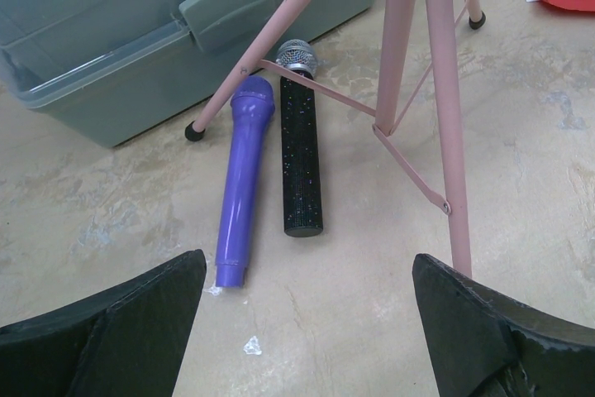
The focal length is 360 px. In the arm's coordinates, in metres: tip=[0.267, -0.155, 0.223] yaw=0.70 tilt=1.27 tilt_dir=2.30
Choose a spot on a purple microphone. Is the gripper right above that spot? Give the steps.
Purple microphone: at (252, 99)
Spot straight below the gripper: (337, 317)
Gap right in the picture ≈ -0.086 m
Gap up in the picture ≈ 0.220 m
Picture right, in the arm's axes = (cos(yaw), sin(yaw)) = (cos(0.70), sin(0.70)) = (0.765, 0.644)
Picture up, in the arm's axes = (-sin(yaw), cos(yaw)) = (-0.644, 0.765)
Move = gap right · picture right + gap up · picture up = -0.086 · (0.765, 0.644) + 0.220 · (-0.644, 0.765) = (-0.207, 0.113) m
New position = tip + move = (0.267, -0.155) + (-0.207, 0.113) = (0.060, -0.042) m
Length of the move = √((-0.207)² + 0.113²) = 0.236 m
Lined up (within 0.02 m)? 0.236 ≥ 0.02, so no
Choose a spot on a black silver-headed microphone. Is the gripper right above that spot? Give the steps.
Black silver-headed microphone: at (296, 59)
Spot straight below the gripper: (337, 317)
Gap right in the picture ≈ -0.040 m
Gap up in the picture ≈ 0.273 m
Picture right, in the arm's axes = (cos(yaw), sin(yaw)) = (cos(0.70), sin(0.70)) = (0.765, 0.644)
Picture up, in the arm's axes = (-sin(yaw), cos(yaw)) = (-0.644, 0.765)
Move = gap right · picture right + gap up · picture up = -0.040 · (0.765, 0.644) + 0.273 · (-0.644, 0.765) = (-0.206, 0.183) m
New position = tip + move = (0.267, -0.155) + (-0.206, 0.183) = (0.061, 0.028) m
Length of the move = √((-0.206)² + 0.183²) = 0.276 m
Lined up (within 0.02 m)? 0.276 ≥ 0.02, so no
